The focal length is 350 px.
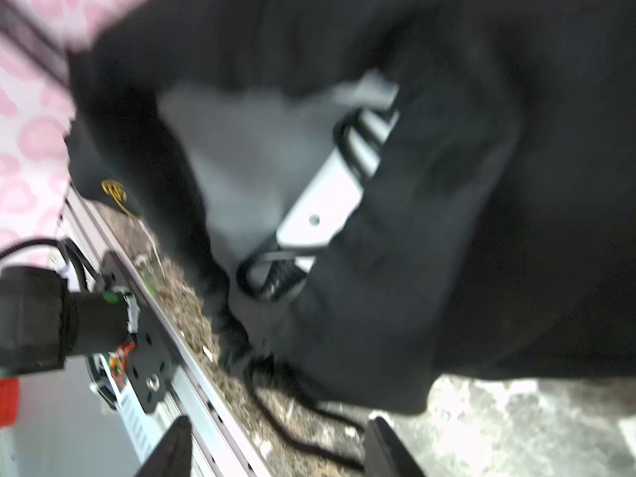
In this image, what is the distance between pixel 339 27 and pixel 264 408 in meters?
0.240

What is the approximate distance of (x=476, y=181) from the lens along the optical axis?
0.085 metres

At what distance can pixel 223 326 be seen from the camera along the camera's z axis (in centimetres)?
15.8

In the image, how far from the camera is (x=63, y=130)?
51.4cm

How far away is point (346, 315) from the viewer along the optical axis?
10.7 cm

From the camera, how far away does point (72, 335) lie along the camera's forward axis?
1.011 feet

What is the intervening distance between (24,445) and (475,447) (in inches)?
28.02

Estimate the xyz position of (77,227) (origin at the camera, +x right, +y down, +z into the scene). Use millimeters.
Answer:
(-381, -17, 516)

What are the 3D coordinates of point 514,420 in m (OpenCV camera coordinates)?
(0.088, 0.078, 0.176)

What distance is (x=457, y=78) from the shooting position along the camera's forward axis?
0.080m

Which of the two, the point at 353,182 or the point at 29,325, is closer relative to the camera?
the point at 353,182

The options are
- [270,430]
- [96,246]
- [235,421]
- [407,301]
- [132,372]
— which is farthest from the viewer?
[96,246]

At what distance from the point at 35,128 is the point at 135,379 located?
40.3 cm

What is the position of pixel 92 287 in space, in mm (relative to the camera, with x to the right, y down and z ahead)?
(-307, 62, 446)

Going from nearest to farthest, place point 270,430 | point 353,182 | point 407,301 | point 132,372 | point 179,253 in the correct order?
point 407,301
point 179,253
point 353,182
point 270,430
point 132,372

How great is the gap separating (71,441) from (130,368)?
0.202 meters

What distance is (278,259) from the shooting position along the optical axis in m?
0.171

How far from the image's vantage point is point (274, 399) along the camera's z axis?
25.7 centimetres

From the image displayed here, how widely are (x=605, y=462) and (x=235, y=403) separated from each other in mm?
221

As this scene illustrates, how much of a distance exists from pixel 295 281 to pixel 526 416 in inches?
4.64

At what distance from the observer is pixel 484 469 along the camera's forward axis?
18.0cm

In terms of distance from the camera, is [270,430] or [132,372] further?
[132,372]

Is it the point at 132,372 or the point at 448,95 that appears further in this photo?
the point at 132,372
